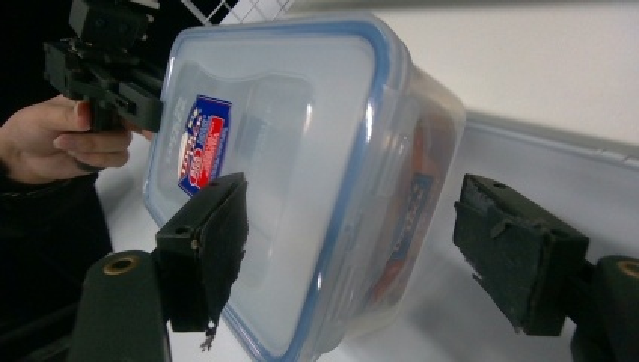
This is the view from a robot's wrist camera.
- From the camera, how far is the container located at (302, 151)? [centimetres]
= 10.1
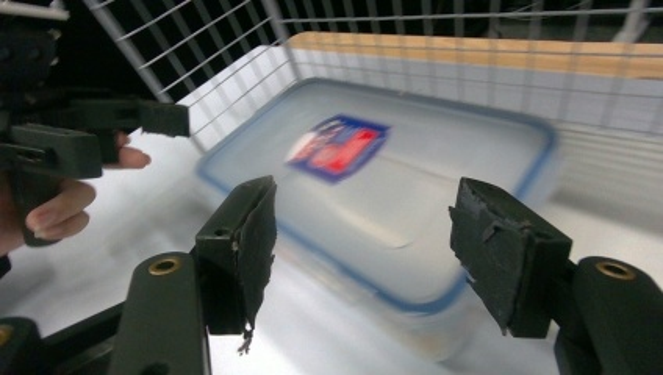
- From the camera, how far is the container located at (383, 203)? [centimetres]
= 24.8
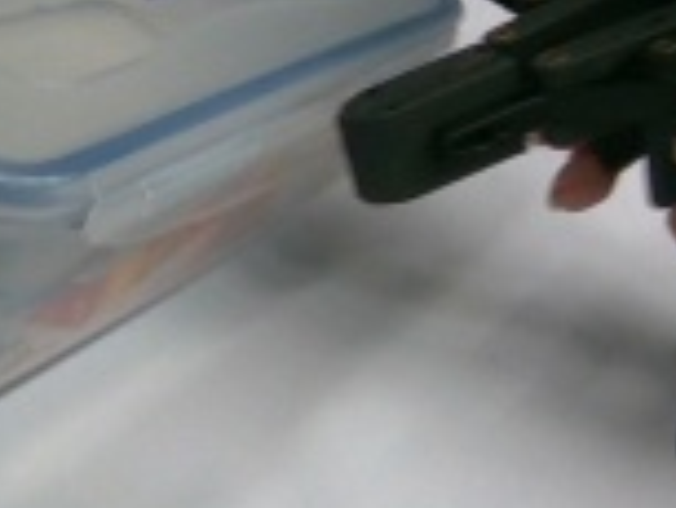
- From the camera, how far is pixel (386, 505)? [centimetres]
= 24.4
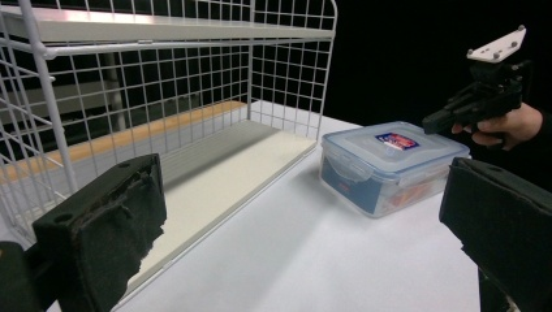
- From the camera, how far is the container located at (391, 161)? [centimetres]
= 33.6
